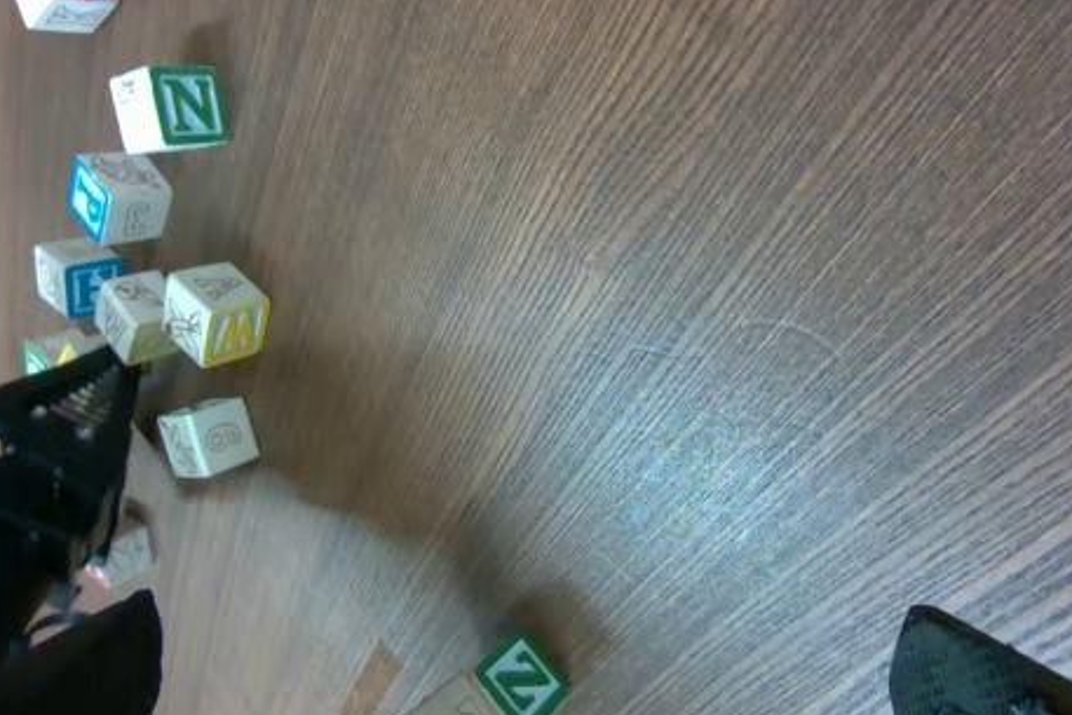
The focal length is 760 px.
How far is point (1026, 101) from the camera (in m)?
0.153
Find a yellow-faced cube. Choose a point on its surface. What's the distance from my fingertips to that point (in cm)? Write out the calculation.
Where the fingertips would meet: pixel (525, 641), depth ≈ 9.5 cm
Yellow-faced cube: pixel (214, 301), depth ≈ 30.8 cm
Forward = object depth - fingertip depth = 30.8 - 9.5 = 21.3 cm
Right of the fingertips ≈ -12.6 cm
Down from the fingertips ≈ -6.0 cm
Total distance = sqrt(forward^2 + right^2 + down^2) = sqrt(21.3^2 + (-12.6)^2 + (-6.0)^2) = 25.5 cm
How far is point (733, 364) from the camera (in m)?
0.207
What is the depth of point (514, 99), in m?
0.226
